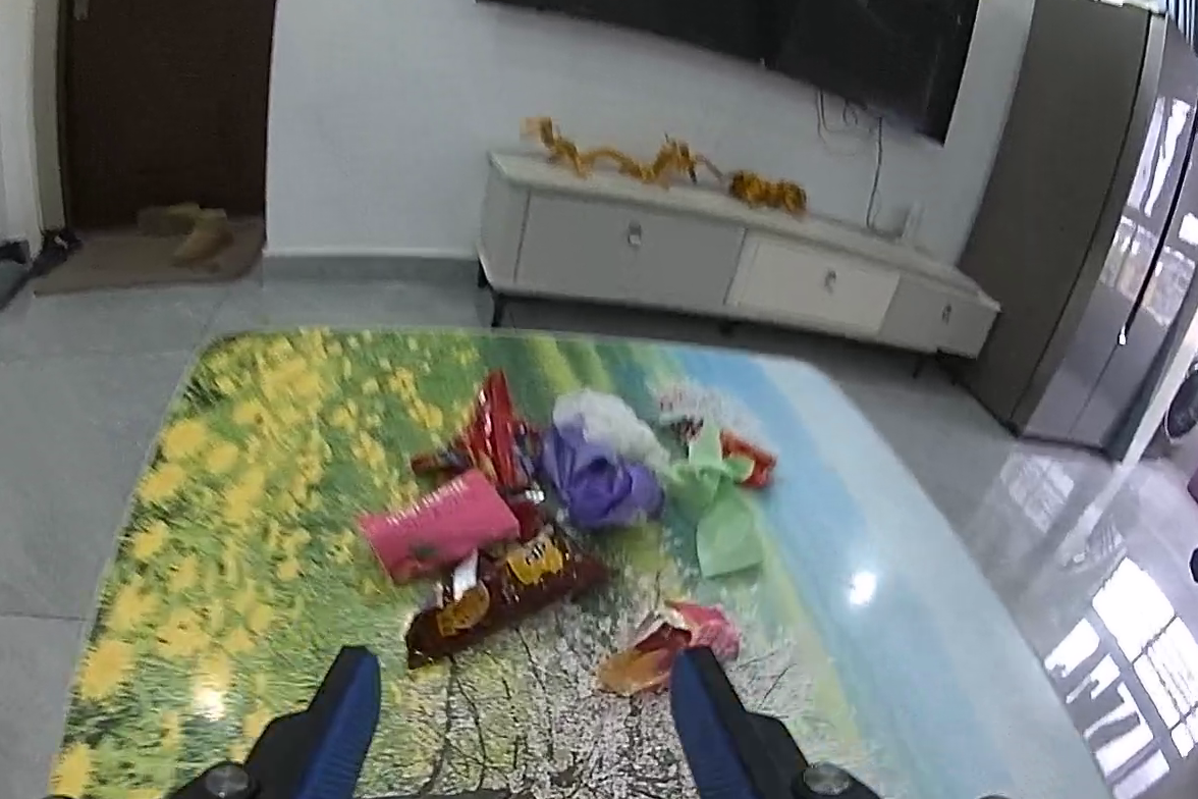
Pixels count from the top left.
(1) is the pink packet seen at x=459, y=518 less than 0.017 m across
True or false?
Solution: False
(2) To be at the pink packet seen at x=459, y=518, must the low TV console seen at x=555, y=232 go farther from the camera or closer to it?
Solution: Closer
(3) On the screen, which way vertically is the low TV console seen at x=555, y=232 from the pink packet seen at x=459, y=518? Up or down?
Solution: Up
